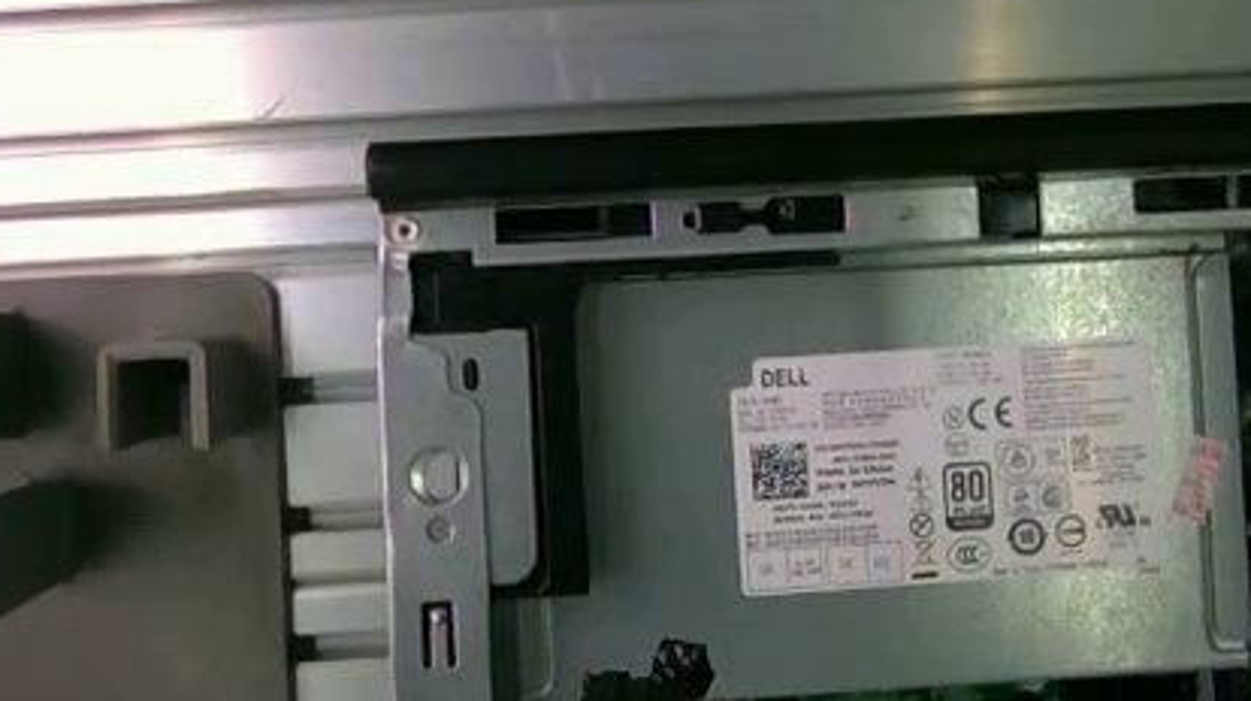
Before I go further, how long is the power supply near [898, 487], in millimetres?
Approximately 111mm
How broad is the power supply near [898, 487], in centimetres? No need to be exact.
Approximately 8cm
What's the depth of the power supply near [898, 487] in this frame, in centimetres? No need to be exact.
Approximately 22cm
